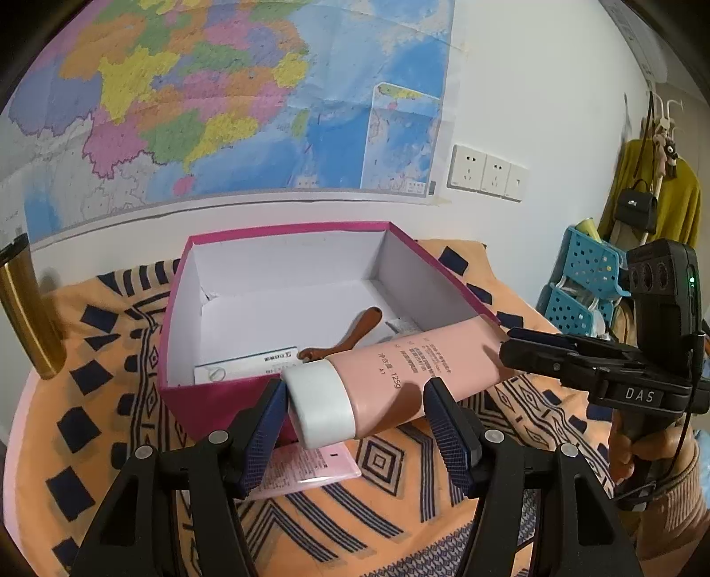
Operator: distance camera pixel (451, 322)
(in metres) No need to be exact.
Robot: Depth: 0.31 m.
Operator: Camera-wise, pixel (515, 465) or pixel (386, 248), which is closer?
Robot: Going with pixel (515, 465).
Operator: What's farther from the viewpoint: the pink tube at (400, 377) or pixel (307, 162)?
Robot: Pixel (307, 162) is deeper.
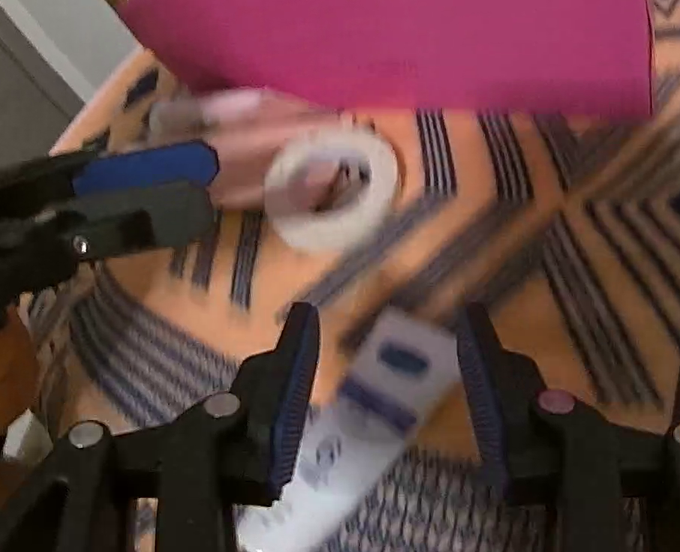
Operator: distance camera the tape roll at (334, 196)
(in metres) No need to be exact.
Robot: Depth: 0.21 m.
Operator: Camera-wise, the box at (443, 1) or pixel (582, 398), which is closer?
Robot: Going with pixel (582, 398).
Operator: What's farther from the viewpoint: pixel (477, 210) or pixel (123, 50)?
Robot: Pixel (123, 50) is deeper.
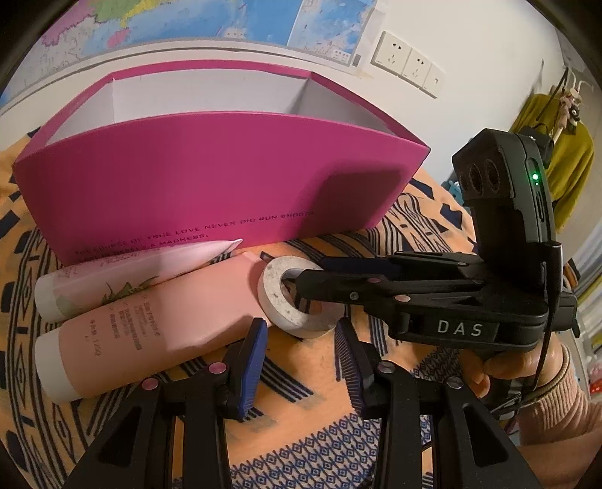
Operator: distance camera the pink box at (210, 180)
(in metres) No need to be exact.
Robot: Depth: 0.11 m.
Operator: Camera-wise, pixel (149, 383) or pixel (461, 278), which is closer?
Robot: Going with pixel (149, 383).
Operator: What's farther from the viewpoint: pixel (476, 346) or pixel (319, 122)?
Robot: Pixel (319, 122) is deeper.
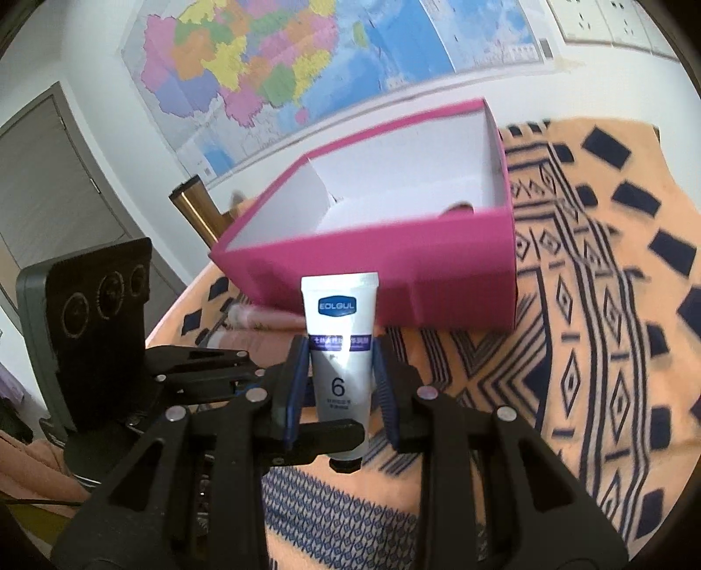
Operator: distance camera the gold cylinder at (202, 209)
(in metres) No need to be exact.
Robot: Depth: 0.51 m.
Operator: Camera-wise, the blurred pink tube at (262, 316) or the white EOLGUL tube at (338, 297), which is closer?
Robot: Going with the white EOLGUL tube.
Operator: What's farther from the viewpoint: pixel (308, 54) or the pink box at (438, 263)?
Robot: Pixel (308, 54) is deeper.
